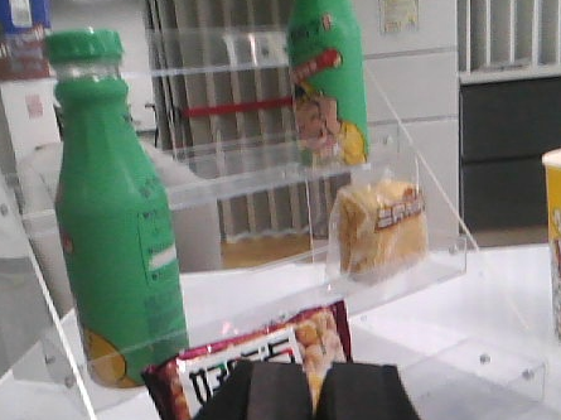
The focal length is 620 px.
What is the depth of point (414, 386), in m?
0.558
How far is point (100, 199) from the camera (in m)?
0.353
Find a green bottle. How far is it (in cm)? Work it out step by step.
Position in the image: (112, 212)
Opposite edges: (57, 216), (165, 196)
Size in the image = sqrt((165 - 57)^2 + (216 - 196)^2) = 110 px
Physical size ≈ 6.2 cm
Distance = focal length * physical size / size in the image = 620 * 6.2 / 110 = 34.9 cm
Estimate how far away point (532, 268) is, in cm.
84.4
